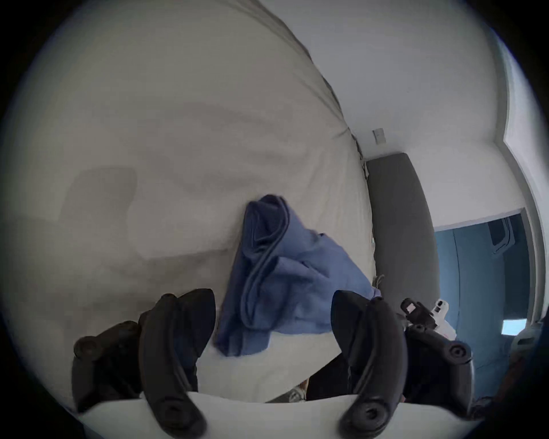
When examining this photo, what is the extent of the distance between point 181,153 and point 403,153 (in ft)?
5.996

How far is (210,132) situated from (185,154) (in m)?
0.035

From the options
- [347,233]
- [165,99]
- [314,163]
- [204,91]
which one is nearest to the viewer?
[165,99]

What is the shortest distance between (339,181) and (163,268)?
0.441 meters

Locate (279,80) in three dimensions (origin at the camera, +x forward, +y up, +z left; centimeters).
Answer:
(24.3, 27.7, -0.9)

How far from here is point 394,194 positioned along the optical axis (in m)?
1.112

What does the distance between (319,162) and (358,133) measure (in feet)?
4.321

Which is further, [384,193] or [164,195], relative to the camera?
[384,193]

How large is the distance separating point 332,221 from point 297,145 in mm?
165

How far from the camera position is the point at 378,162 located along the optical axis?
1342mm

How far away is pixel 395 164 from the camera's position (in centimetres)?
120.8

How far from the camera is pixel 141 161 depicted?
7.3cm

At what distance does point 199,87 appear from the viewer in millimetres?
109

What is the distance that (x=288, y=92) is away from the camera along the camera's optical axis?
0.264m

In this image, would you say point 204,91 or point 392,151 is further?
point 392,151

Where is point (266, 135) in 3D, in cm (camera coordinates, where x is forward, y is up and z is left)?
(17.9, 10.1, 1.0)

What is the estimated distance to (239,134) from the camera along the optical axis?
144mm

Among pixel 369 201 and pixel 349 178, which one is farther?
pixel 369 201

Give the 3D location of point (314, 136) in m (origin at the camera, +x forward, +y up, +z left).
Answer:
(0.321, 0.184, -0.088)

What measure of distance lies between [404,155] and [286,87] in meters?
1.581

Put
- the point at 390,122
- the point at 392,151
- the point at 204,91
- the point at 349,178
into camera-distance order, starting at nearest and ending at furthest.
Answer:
the point at 204,91 → the point at 349,178 → the point at 390,122 → the point at 392,151

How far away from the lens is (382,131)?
3.678 ft

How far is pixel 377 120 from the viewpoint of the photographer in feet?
3.437
